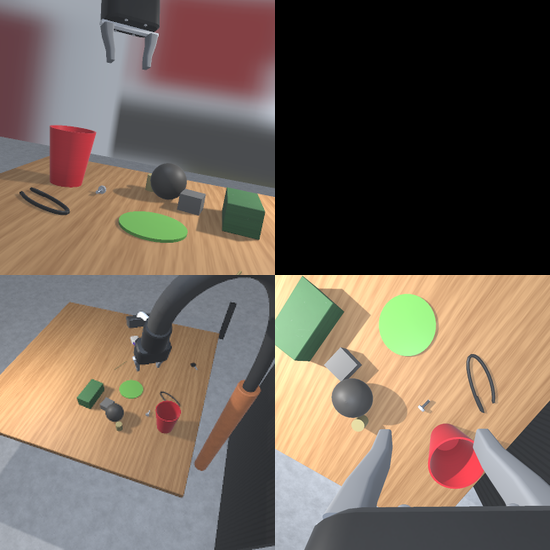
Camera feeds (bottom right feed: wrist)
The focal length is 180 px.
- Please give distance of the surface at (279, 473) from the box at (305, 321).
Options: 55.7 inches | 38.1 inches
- 55.7 inches
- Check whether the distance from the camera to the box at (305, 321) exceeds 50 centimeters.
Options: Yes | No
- No
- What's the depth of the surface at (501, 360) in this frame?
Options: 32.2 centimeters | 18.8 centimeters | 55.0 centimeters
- 32.2 centimeters
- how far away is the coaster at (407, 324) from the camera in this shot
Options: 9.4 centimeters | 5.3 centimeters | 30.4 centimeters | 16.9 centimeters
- 30.4 centimeters
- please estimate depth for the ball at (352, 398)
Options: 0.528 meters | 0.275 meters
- 0.275 meters
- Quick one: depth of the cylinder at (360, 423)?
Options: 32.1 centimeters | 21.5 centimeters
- 32.1 centimeters
